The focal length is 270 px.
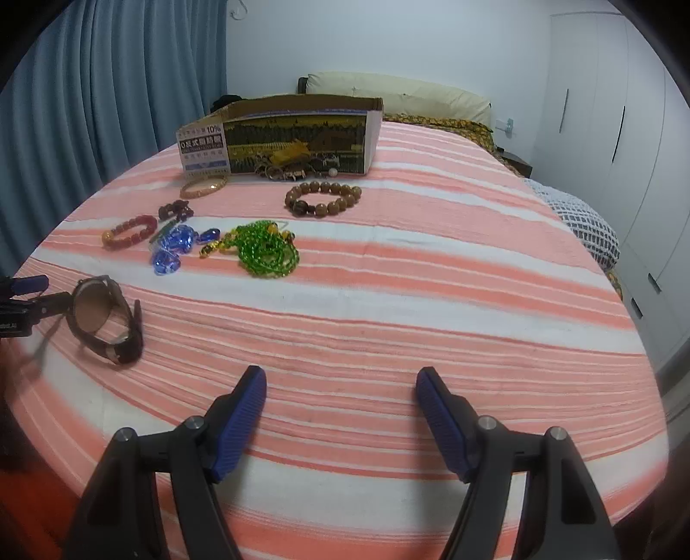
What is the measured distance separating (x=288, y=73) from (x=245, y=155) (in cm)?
247.8

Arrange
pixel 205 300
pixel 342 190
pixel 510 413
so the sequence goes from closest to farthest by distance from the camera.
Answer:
1. pixel 510 413
2. pixel 205 300
3. pixel 342 190

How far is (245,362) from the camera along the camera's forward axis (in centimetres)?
13.1

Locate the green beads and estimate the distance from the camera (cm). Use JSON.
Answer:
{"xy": [268, 250], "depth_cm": 18.7}

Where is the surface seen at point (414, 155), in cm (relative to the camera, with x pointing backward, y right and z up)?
(-39.5, 12.7, 24.5)

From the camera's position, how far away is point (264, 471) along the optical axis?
92 mm

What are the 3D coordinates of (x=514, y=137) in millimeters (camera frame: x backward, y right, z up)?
(-1885, 1777, 1638)

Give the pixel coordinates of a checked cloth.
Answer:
(582, 224)

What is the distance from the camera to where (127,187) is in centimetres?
35.0

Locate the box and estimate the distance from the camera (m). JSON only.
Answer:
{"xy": [293, 134], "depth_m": 0.278}

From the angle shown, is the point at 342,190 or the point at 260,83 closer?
the point at 342,190

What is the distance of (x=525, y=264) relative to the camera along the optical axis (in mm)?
196

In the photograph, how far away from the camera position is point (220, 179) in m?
0.31

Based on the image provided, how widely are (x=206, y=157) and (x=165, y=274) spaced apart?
22.8 cm

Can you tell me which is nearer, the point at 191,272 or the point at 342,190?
the point at 191,272

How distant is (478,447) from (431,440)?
4.4cm

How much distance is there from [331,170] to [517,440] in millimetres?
322

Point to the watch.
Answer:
[108,319]

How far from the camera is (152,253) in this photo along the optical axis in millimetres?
196

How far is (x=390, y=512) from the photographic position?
0.263ft

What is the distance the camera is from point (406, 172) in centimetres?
32.8
